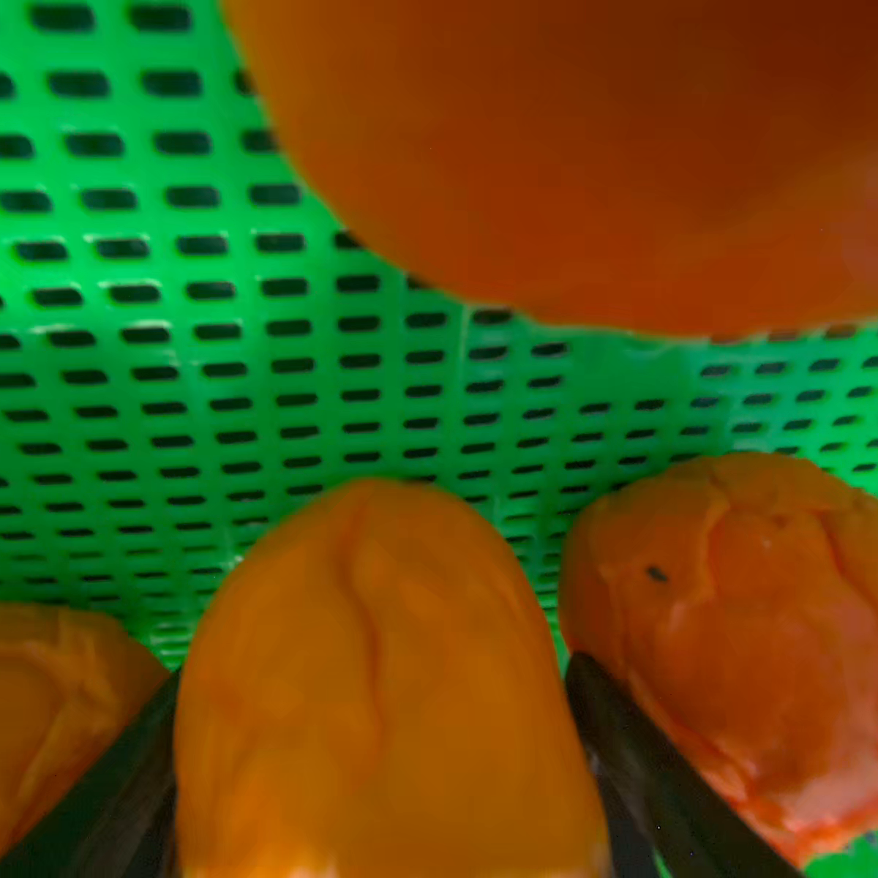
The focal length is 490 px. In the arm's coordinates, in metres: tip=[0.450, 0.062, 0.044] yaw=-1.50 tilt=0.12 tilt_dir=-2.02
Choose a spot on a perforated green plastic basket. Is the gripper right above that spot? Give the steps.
Perforated green plastic basket: pixel (39, 342)
Spot straight below the gripper: (366, 580)
Offset right in the picture ≈ -0.056 m
Offset up in the picture ≈ 0.059 m
Picture right, in the arm's axes = (cos(yaw), sin(yaw)) = (cos(-1.50), sin(-1.50)) = (0.071, -0.997)
Picture up, in the arm's axes = (-sin(yaw), cos(yaw)) = (0.997, 0.071)
Move = offset right × picture right + offset up × picture up = -0.056 × (0.071, -0.997) + 0.059 × (0.997, 0.071) = (0.055, 0.060) m
Target = tip + move = (0.450, 0.062) + (0.055, 0.060) = (0.505, 0.122) m
Distance to move = √(0.055² + 0.060²) = 0.081 m
Lined up (within 0.02 m)? 0.081 ≥ 0.02, so no
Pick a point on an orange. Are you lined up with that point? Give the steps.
Orange: pixel (376, 742)
Spot straight below the gripper: (366, 580)
Offset right in the picture ≈ -0.002 m
Offset up in the picture ≈ 0.027 m (measured in the arm's xy plane; from this camera angle, the point appears below the landing spot)
Picture right, in the arm's axes = (cos(yaw), sin(yaw)) = (cos(-1.50), sin(-1.50)) = (0.071, -0.997)
Picture up, in the arm's axes = (-sin(yaw), cos(yaw)) = (0.997, 0.071)
Move = offset right × picture right + offset up × picture up = -0.002 × (0.071, -0.997) + 0.027 × (0.997, 0.071) = (0.027, 0.004) m
Target = tip + move = (0.450, 0.062) + (0.027, 0.004) = (0.477, 0.066) m
Distance to move = √(0.027² + 0.004²) = 0.027 m
Lined up (within 0.02 m)? 0.027 ≥ 0.02, so no
